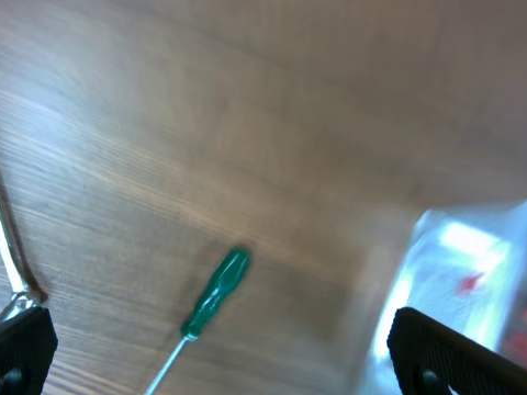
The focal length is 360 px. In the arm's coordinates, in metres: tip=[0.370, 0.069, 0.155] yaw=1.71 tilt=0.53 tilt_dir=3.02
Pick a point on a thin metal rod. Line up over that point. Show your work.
Thin metal rod: at (181, 345)
Spot straight below the gripper: (189, 257)
Gap right in the picture ≈ -0.005 m
Gap up in the picture ≈ -0.063 m
Picture right, in the arm's axes = (cos(yaw), sin(yaw)) = (cos(1.71), sin(1.71)) = (-0.139, 0.990)
Picture up, in the arm's axes = (-sin(yaw), cos(yaw)) = (-0.990, -0.139)
Move = gap right × picture right + gap up × picture up = -0.005 × (-0.139, 0.990) + (-0.063) × (-0.990, -0.139) = (0.063, 0.004) m
Target = tip + move = (0.370, 0.069) + (0.063, 0.004) = (0.433, 0.073) m
Distance to move = √(0.063² + 0.004²) = 0.063 m
Lined up before the move (within 0.02 m)? 0.063 ≥ 0.02, so no
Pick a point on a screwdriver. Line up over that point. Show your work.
Screwdriver: at (230, 272)
Spot straight below the gripper: (189, 257)
Gap right in the picture ≈ 0.029 m
Gap up in the picture ≈ -0.010 m
Picture right, in the arm's axes = (cos(yaw), sin(yaw)) = (cos(1.71), sin(1.71)) = (-0.139, 0.990)
Picture up, in the arm's axes = (-sin(yaw), cos(yaw)) = (-0.990, -0.139)
Move = gap right × picture right + gap up × picture up = 0.029 × (-0.139, 0.990) + (-0.010) × (-0.990, -0.139) = (0.006, 0.030) m
Target = tip + move = (0.370, 0.069) + (0.006, 0.030) = (0.376, 0.099) m
Distance to move = √(0.006² + 0.030²) = 0.031 m
Lined up before the move (within 0.02 m)? 0.031 ≥ 0.02, so no
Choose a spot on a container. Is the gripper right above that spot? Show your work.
Container: at (485, 272)
Spot straight below the gripper: (189, 257)
Gap right in the picture ≈ 0.250 m
Gap up in the picture ≈ -0.016 m
Picture right, in the arm's axes = (cos(yaw), sin(yaw)) = (cos(1.71), sin(1.71)) = (-0.139, 0.990)
Picture up, in the arm's axes = (-sin(yaw), cos(yaw)) = (-0.990, -0.139)
Move = gap right × picture right + gap up × picture up = 0.250 × (-0.139, 0.990) + (-0.016) × (-0.990, -0.139) = (-0.019, 0.250) m
Target = tip + move = (0.370, 0.069) + (-0.019, 0.250) = (0.351, 0.319) m
Distance to move = √((-0.019)² + 0.250²) = 0.251 m
Lined up (within 0.02 m)? 0.251 ≥ 0.02, so no
